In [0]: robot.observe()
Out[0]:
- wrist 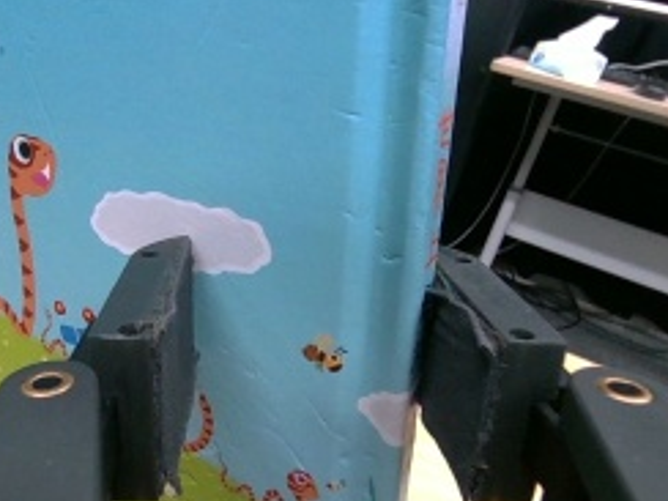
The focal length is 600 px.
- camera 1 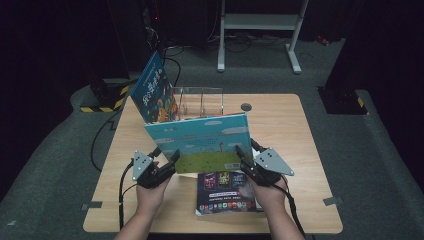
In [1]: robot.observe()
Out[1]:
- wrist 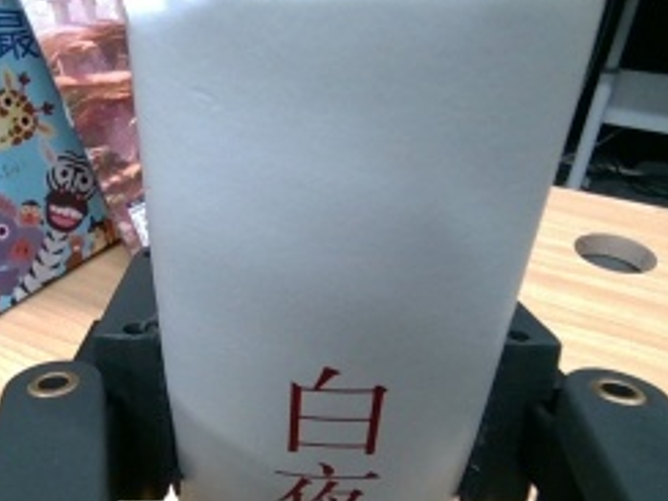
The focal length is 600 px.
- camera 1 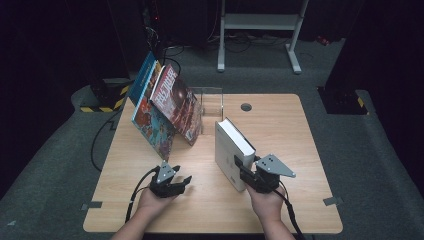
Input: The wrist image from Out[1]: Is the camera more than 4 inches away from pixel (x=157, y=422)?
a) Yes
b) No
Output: b
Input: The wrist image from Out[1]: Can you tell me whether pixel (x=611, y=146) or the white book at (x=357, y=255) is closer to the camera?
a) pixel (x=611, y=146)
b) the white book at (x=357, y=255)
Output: b
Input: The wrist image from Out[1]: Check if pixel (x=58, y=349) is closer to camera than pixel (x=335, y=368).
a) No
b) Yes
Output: a
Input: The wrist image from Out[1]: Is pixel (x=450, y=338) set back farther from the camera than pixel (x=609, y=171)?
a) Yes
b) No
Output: b
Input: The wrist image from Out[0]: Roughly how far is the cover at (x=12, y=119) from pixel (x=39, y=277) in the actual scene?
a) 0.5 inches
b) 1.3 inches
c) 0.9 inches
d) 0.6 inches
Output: b
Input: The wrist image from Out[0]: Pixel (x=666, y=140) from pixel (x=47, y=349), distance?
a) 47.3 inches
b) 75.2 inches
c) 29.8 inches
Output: b
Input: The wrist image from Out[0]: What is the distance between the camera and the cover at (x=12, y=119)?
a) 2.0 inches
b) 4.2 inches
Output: b
